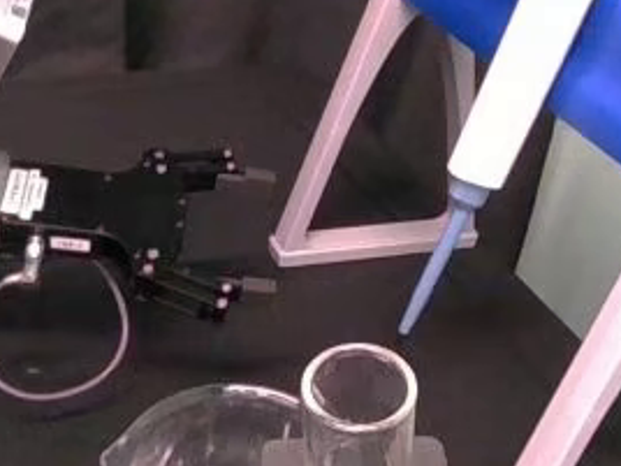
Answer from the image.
lens-to-spot at (253, 341) distance ... 59.0 cm
front-most of the spot at (45, 140), the spot at (406, 124) ... the spot at (45, 140)
the spot at (188, 121) to the spot at (406, 124) straight line ... 27.4 cm
sensor-to-spot at (269, 66) distance ... 95.7 cm
